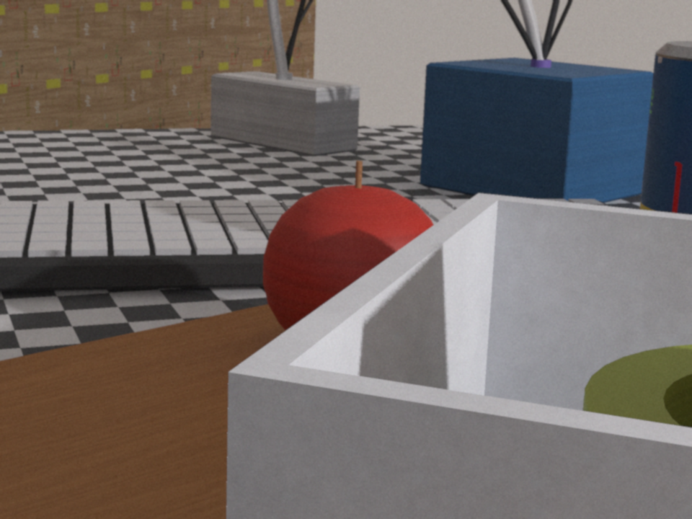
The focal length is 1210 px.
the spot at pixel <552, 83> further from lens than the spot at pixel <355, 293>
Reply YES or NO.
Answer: YES
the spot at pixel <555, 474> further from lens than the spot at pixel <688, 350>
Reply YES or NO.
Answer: NO
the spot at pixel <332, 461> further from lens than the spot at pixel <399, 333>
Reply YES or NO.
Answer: NO
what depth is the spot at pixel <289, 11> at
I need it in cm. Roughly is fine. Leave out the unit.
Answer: 550
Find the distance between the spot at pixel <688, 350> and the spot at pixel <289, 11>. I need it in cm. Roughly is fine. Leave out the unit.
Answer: 531
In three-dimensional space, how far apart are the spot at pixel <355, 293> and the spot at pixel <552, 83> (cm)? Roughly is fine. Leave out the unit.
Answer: 50
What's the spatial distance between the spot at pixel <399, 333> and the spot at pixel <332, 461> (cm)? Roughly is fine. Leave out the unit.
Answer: 8
